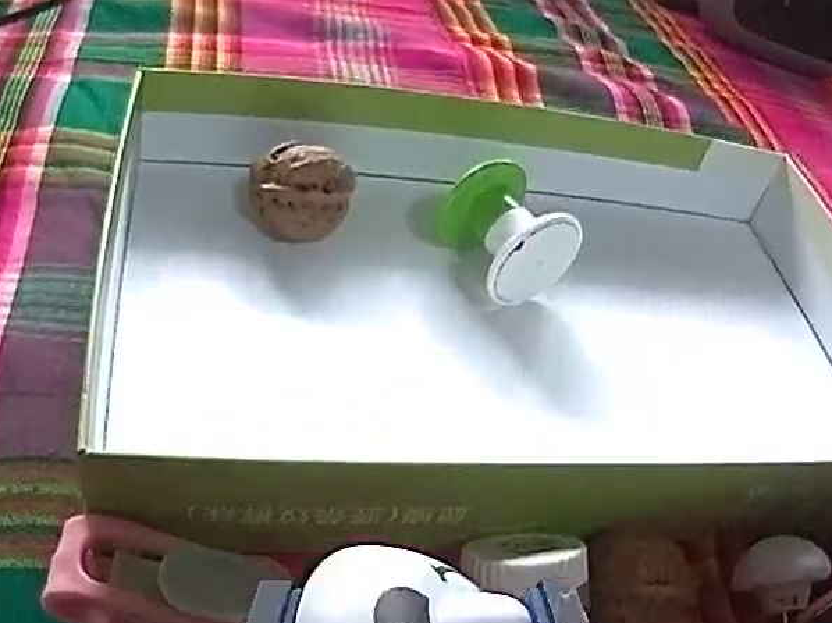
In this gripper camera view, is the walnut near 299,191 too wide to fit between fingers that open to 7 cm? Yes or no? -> no
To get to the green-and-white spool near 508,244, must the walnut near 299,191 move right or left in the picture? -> right
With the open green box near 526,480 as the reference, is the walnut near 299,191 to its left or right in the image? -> left
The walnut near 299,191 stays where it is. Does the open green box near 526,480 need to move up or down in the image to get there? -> up
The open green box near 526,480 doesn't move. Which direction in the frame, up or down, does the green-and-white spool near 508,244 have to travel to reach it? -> down
